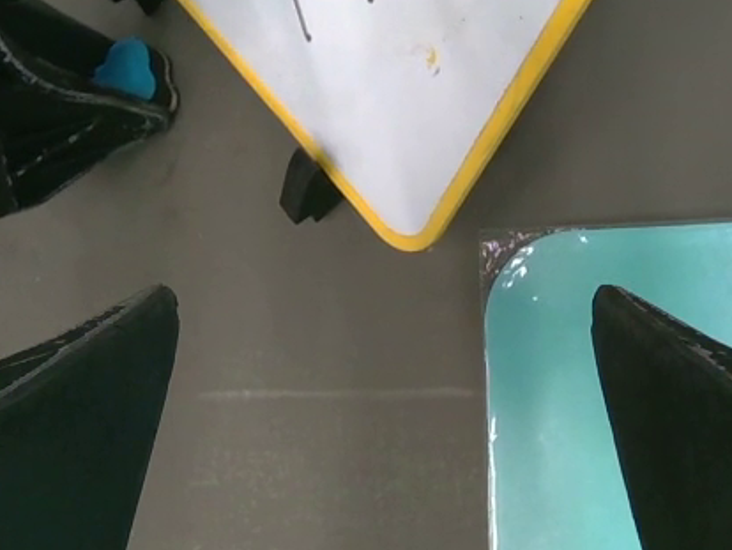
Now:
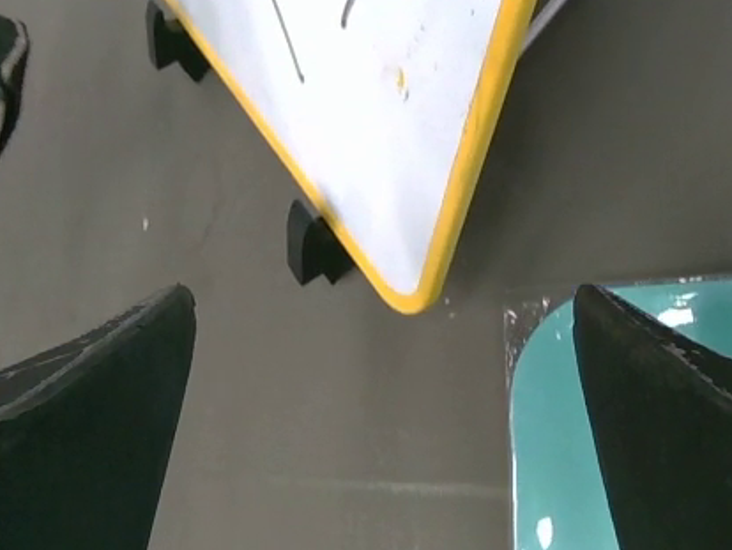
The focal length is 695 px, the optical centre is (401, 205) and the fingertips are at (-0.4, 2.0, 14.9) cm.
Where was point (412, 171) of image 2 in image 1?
[431, 136]
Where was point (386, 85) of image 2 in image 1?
[414, 60]
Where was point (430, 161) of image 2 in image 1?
[454, 130]
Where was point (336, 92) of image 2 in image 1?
[352, 56]
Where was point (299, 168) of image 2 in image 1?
[290, 116]
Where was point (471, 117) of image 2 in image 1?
[505, 101]
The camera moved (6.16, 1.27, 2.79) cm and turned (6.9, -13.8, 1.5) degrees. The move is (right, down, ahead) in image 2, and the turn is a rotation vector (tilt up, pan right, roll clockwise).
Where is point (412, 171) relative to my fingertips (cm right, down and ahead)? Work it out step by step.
Match in image 1: (431, 136)
Lens distortion: small
Corrected for the turn = (431, 136) rotated by (-6.9, 13.8, -1.5) degrees = (603, 216)
Disparity in x = 603 − 412 = 191 px
Pixels from centre = 603 − 401 = 202 px
Depth = (focal length × move right − pixels from centre × move ahead) ÷ disparity = (695 × 6.16 − 202 × 2.79) ÷ 191 = (4281.2 − 563.58) ÷ 191 = 3717.62 ÷ 191 = 19.5 cm
Right of the camera = (x − centre x) × depth ÷ focal length = (412 − 401) × 19.5 ÷ 695 = 0.3 cm
Down from the camera = (y − centre y) × depth ÷ focal length = (171 − 205) × 19.5 ÷ 695 = -1.0 cm
Offset = (right, down, depth) − fingertips = (0.3, -1.0, 19.5) − (-0.4, 2.0, 14.9) = (0.7, -3.0, 4.6) cm
If I closed now, would that point be between the fingertips? no
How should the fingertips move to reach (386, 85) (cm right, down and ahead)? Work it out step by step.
Match in image 1: (414, 60)
Lens distortion: small
Corrected for the turn = (414, 60) rotated by (-6.9, 13.8, -1.5) degrees = (581, 140)
Disparity in x = 581 − 386 = 195 px
Pixels from centre = 581 − 401 = 180 px
Depth = (focal length × move right − pixels from centre × move ahead) ÷ disparity = (695 × 6.16 − 180 × 2.79) ÷ 195 = (4281.2 − 502.2) ÷ 195 = 3779 ÷ 195 = 19.4 cm
Right of the camera = (x − centre x) × depth ÷ focal length = (386 − 401) × 19.4 ÷ 695 = -0.4 cm
Down from the camera = (y − centre y) × depth ÷ focal length = (85 − 205) × 19.4 ÷ 695 = -3.3 cm
Offset = (right, down, depth) − fingertips = (-0.4, -3.3, 19.4) − (-0.4, 2.0, 14.9) = (0.0, -5.3, 4.5) cm
If I closed now, would that point be between the fingertips? no
